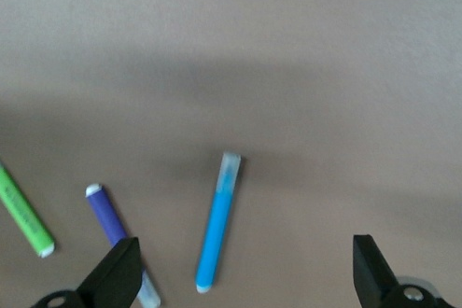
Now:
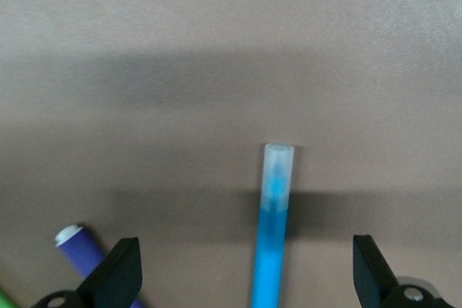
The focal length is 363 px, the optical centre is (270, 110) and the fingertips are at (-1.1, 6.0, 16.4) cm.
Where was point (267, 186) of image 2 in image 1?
[221, 178]
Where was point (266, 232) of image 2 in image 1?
[217, 206]
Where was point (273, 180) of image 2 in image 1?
[225, 175]
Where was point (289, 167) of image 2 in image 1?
[236, 169]
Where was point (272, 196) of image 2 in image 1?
[223, 185]
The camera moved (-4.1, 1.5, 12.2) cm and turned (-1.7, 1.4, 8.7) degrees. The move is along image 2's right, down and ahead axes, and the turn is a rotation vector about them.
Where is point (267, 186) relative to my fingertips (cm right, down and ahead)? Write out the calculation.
In image 1: (221, 178)
Lens distortion: small
Without the rotation = (221, 178) rotated by (1.7, -1.4, -8.7) degrees = (222, 174)
Disparity in x = 222 - 267 = -45 px
Pixels from centre = 222 - 270 = -48 px
Depth = (focal length * move right - pixels from centre * move ahead) / disparity = (363 * (-4.1) - (-48) * 12.2) / (-45) = (-1488.3 - (-585.6)) / (-45) = -902.7 / (-45) = 20.1 cm
Right of the camera = (x - centre x) * depth / focal length = (267 - 270) * 20.1 / 363 = -0.2 cm
Down from the camera = (y - centre y) * depth / focal length = (186 - 110) * 20.1 / 363 = 4.2 cm
Offset = (right, down, depth) - fingertips = (-0.2, 4.2, 20.1) - (-1.1, 6.0, 16.4) = (0.9, -1.8, 3.7) cm
Would closing now pinch that exact spot? no
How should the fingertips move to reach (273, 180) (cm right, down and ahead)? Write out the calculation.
In image 1: (225, 175)
Lens distortion: small
Without the rotation = (225, 175) rotated by (1.7, -1.4, -8.7) degrees = (226, 171)
Disparity in x = 226 - 273 = -47 px
Pixels from centre = 226 - 270 = -44 px
Depth = (focal length * move right - pixels from centre * move ahead) / disparity = (363 * (-4.1) - (-44) * 12.2) / (-47) = (-1488.3 - (-536.8)) / (-47) = -951.5 / (-47) = 20.2 cm
Right of the camera = (x - centre x) * depth / focal length = (273 - 270) * 20.2 / 363 = 0.2 cm
Down from the camera = (y - centre y) * depth / focal length = (180 - 110) * 20.2 / 363 = 3.9 cm
Offset = (right, down, depth) - fingertips = (0.2, 3.9, 20.2) - (-1.1, 6.0, 16.4) = (1.3, -2.1, 3.8) cm
Would closing now pinch that exact spot? no
